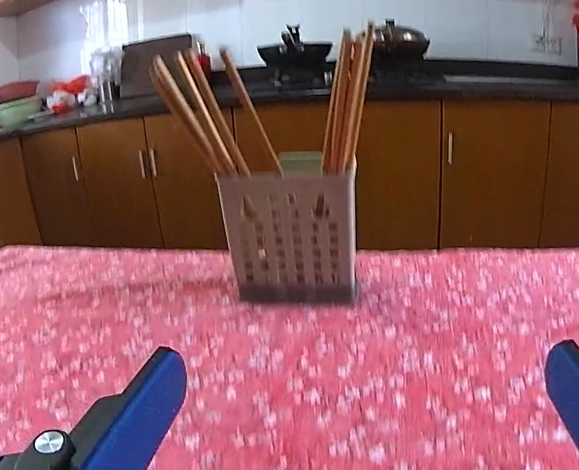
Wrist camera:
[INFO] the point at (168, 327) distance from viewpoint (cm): 43
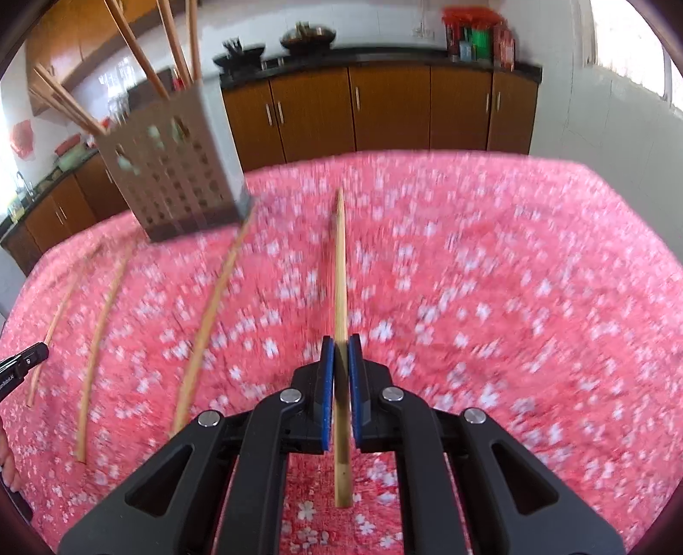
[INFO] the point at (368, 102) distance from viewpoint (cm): 111
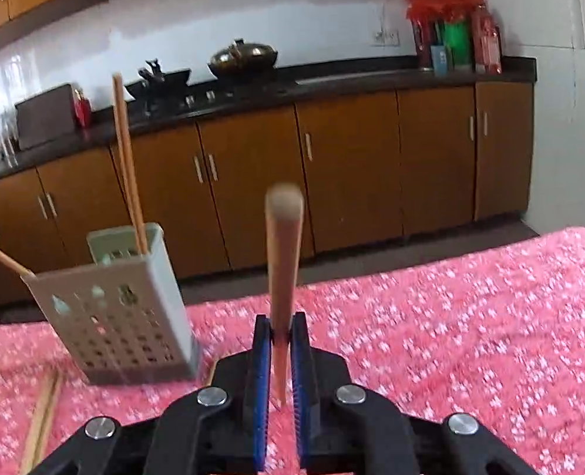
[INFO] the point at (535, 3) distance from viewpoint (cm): 112
